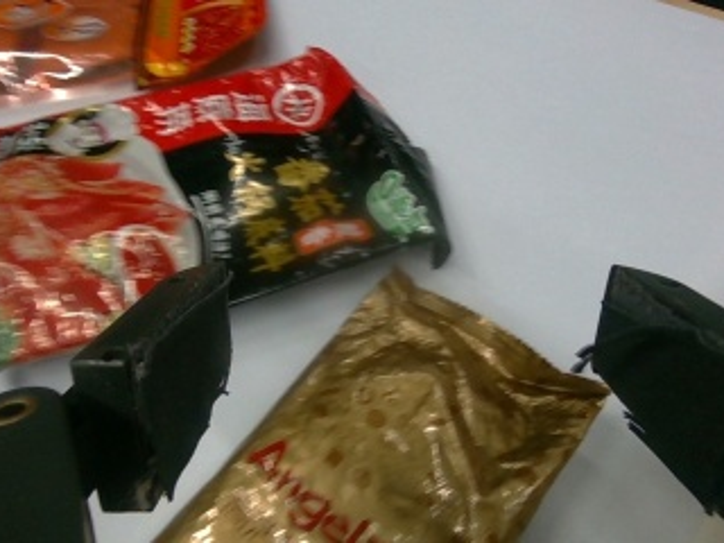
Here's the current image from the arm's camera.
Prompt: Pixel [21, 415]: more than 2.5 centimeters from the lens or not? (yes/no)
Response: Yes.

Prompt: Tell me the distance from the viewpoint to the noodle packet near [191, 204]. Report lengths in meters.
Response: 0.224 meters.

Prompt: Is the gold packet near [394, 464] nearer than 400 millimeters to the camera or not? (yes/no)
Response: Yes.

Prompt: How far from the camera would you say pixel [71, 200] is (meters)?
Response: 0.209 meters.

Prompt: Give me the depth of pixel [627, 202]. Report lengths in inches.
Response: 9.3 inches.

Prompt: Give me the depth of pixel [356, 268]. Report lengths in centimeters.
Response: 22.4 centimeters.

